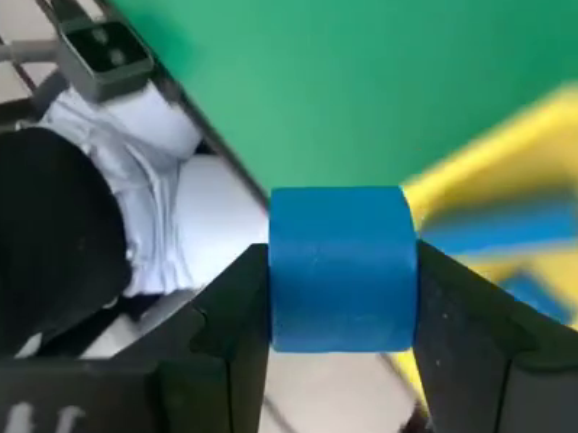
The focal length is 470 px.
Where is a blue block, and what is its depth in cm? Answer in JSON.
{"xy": [342, 339], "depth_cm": 9.2}
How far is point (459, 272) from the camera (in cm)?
8.7
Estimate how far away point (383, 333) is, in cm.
9.1
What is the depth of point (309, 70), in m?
0.246
